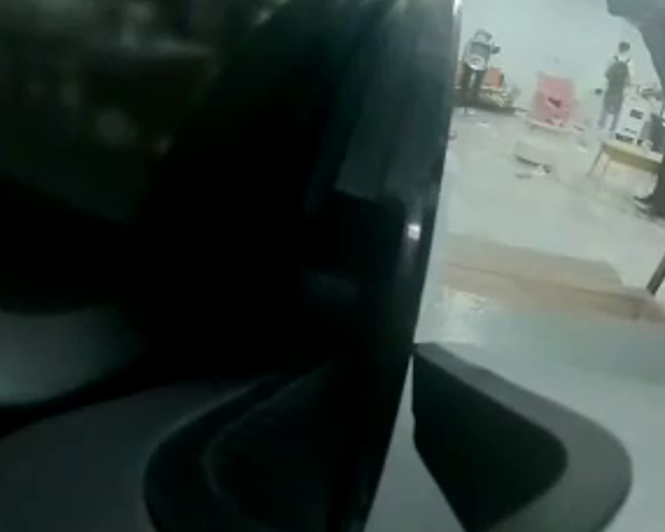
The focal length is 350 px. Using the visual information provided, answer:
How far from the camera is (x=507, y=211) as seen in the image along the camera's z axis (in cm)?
222.3

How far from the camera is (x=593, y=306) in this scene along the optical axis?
1324 mm

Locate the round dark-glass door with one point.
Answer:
(360, 145)

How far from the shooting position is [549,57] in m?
4.321

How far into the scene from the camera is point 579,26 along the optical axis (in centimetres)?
389.0

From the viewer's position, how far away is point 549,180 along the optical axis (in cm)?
283.1

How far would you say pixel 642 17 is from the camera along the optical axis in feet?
0.422

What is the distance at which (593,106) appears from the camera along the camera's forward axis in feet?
14.696

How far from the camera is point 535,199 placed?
2.450 m

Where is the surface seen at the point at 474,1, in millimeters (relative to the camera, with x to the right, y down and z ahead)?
(2210, -4140, 4226)
